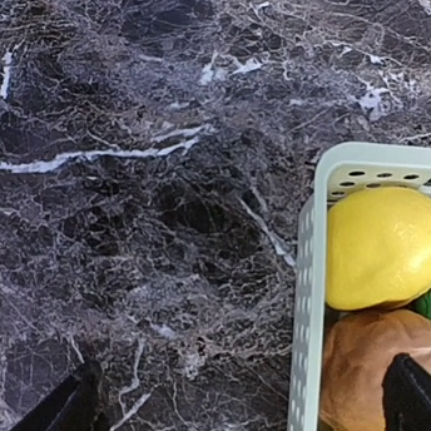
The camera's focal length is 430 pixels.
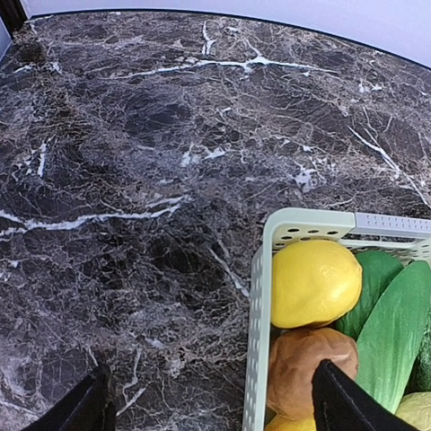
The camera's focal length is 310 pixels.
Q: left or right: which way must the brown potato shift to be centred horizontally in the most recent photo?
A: Left.
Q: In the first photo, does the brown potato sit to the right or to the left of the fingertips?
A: Right.
